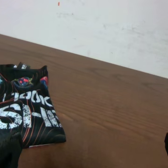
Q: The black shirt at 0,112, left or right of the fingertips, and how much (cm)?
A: Best guess: 15.3 cm to the left.
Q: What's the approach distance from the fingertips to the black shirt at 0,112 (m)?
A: Around 0.129 m forward.
